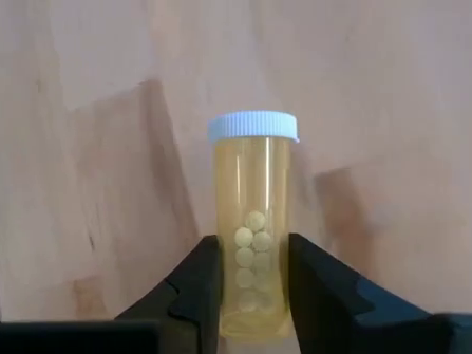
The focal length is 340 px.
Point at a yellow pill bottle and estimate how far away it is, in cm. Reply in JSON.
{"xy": [251, 135], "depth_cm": 11.2}
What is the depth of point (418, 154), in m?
0.107
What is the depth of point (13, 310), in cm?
14.1
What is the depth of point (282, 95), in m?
0.120
